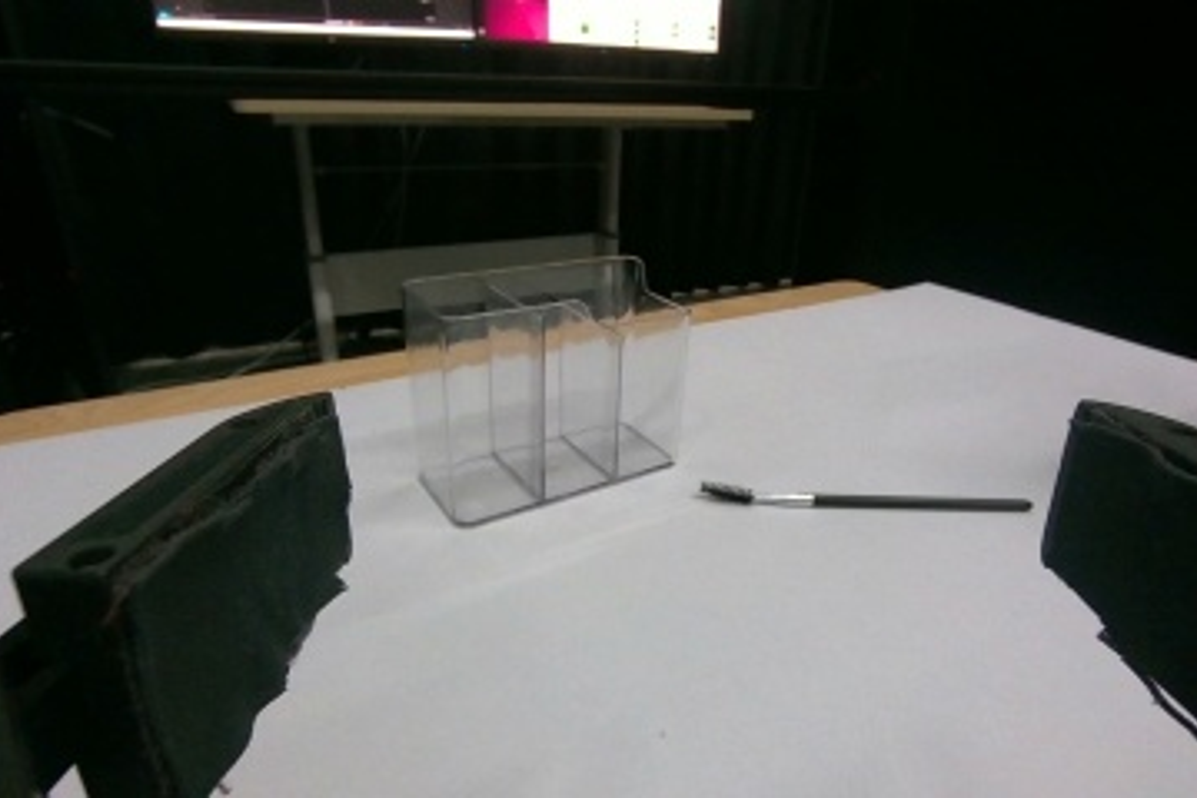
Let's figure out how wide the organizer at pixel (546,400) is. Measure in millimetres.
133 millimetres
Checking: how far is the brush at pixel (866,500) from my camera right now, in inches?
14.4 inches
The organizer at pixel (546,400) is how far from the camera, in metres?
0.329 metres
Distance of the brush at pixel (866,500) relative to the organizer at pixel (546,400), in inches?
6.6 inches
